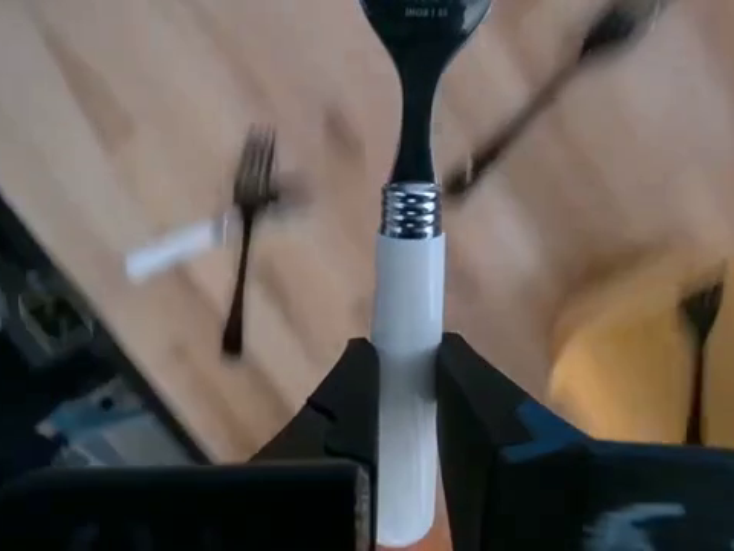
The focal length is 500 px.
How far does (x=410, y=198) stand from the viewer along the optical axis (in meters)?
0.094

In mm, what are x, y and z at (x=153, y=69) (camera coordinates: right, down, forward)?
(-146, -141, 334)

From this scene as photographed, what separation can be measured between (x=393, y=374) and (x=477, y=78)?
10.04 inches

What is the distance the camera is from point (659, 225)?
31.1 centimetres

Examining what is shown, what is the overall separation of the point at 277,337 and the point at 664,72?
0.303 metres

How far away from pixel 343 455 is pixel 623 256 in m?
0.309

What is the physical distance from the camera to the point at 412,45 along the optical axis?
0.295ft

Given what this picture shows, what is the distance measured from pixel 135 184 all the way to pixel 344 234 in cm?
16.1

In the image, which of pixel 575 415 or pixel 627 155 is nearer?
pixel 627 155

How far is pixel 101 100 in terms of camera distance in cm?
34.6

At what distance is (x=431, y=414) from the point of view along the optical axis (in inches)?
3.95

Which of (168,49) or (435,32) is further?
(168,49)

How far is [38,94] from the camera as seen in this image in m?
0.353

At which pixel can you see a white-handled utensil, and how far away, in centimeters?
[405,308], 9.7 centimeters

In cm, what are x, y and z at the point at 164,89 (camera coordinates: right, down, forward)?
(-14.0, -12.8, 33.7)

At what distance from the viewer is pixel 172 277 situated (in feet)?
1.240

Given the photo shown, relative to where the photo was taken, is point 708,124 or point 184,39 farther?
point 184,39

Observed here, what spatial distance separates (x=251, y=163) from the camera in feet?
1.122
